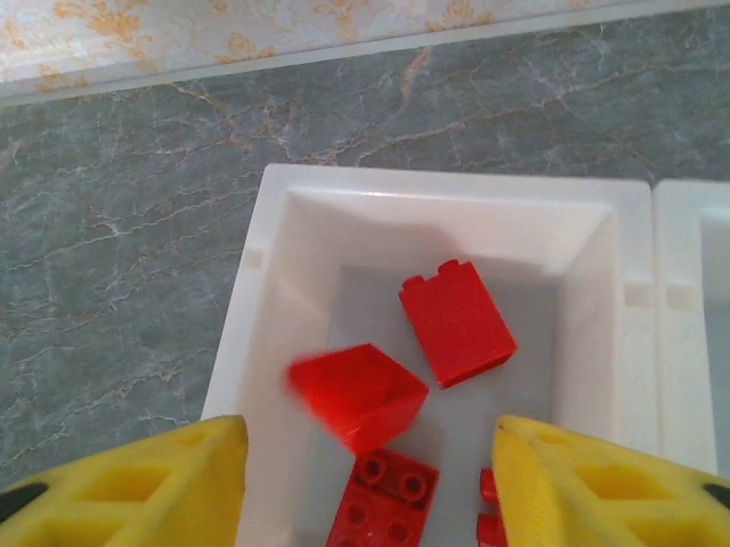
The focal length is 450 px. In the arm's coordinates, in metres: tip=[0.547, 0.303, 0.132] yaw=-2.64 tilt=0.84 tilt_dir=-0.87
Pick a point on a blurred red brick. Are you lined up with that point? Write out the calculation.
Blurred red brick: at (357, 396)
Spot straight below the gripper: (422, 438)
Error right in the picture ~ -0.014 m
Error up in the picture ~ 0.012 m
Picture right, in the arm's axes = (cos(yaw), sin(yaw)) = (cos(-2.64), sin(-2.64)) = (-0.877, -0.481)
Picture up, in the arm's axes = (-sin(yaw), cos(yaw)) = (0.481, -0.877)
Move = error right * picture right + error up * picture up = -0.014 * (-0.877, -0.481) + 0.012 * (0.481, -0.877) = (0.018, -0.004) m
Goal = tip + move = (0.547, 0.303) + (0.018, -0.004) = (0.565, 0.299) m
Length of the move = sqrt(0.018**2 + (-0.004)**2) = 0.018 m
Lined up (within 0.02 m)? 0.018 < 0.02, so yes
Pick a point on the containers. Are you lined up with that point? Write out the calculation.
Containers: at (256, 285)
Spot straight below the gripper: (422, 438)
Error right in the picture ~ -0.043 m
Error up in the picture ~ 0.045 m
Picture right, in the arm's axes = (cos(yaw), sin(yaw)) = (cos(-2.64), sin(-2.64)) = (-0.877, -0.481)
Picture up, in the arm's axes = (-sin(yaw), cos(yaw)) = (0.481, -0.877)
Move = error right * picture right + error up * picture up = -0.043 * (-0.877, -0.481) + 0.045 * (0.481, -0.877) = (0.059, -0.019) m
Goal = tip + move = (0.547, 0.303) + (0.059, -0.019) = (0.606, 0.284) m
Length of the move = sqrt(0.059**2 + (-0.019)**2) = 0.062 m
Lined up (within 0.02 m)? 0.062 >= 0.02, so no
